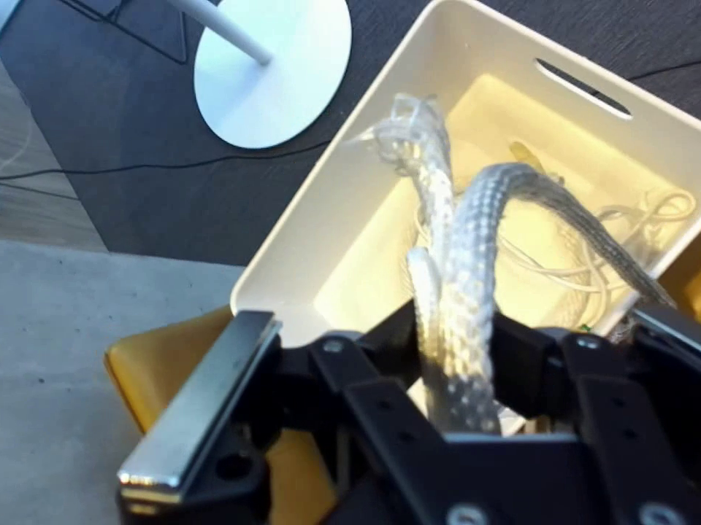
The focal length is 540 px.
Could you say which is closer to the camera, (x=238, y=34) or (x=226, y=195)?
(x=238, y=34)

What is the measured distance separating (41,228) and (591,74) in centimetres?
179.8

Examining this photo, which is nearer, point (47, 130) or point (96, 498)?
point (96, 498)

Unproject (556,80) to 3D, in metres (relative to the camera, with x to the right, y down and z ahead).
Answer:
(0.196, -0.174, 0.515)

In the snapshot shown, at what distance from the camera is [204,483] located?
86 mm

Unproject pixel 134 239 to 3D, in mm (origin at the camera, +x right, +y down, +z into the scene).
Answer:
(-775, -83, 1911)

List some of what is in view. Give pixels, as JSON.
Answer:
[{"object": "white braided rope", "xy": [468, 307]}]

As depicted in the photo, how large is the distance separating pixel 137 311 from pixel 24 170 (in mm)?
1448

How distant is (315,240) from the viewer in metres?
0.612

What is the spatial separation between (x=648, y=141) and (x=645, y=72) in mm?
887

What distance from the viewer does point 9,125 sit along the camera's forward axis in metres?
2.073

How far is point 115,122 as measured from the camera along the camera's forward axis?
2016 mm

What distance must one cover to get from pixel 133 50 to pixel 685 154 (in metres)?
2.030

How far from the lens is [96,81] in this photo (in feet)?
6.874

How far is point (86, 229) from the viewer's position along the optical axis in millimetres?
1923

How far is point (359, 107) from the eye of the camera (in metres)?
0.519

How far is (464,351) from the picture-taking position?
137 millimetres

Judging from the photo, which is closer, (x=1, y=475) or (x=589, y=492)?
(x=589, y=492)
